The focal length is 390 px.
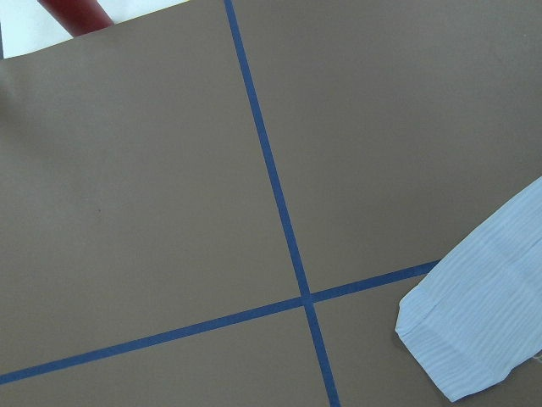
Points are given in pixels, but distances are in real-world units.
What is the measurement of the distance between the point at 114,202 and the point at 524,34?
509 mm

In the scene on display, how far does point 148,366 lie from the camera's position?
1.375 ft

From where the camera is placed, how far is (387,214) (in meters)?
0.421

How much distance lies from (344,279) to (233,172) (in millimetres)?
171

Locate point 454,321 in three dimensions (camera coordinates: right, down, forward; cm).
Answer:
(18.1, 11.5, 39.0)

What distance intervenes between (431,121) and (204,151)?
25.9 centimetres

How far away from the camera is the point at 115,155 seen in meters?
0.476

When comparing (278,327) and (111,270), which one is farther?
(111,270)

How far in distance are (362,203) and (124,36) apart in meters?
0.371

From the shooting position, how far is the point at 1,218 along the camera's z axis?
1.564 ft

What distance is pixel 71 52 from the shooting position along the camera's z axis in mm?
515

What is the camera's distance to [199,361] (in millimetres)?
414

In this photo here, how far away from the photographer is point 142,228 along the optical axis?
45.2 centimetres

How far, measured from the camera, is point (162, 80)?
0.490m

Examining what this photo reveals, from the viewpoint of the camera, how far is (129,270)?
0.443 meters

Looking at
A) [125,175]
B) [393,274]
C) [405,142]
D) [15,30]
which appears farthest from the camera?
[15,30]

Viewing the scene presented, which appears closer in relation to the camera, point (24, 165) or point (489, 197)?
point (489, 197)

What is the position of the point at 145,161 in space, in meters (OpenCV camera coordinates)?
(-0.150, -0.053, 0.469)

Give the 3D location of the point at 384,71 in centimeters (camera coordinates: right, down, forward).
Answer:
(13.0, -15.5, 45.6)

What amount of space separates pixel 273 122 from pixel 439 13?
0.235 m

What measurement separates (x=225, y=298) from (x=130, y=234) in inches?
5.25

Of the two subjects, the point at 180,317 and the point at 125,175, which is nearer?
the point at 180,317

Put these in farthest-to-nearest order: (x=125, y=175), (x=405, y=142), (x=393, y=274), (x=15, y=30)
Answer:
(x=15, y=30)
(x=125, y=175)
(x=405, y=142)
(x=393, y=274)
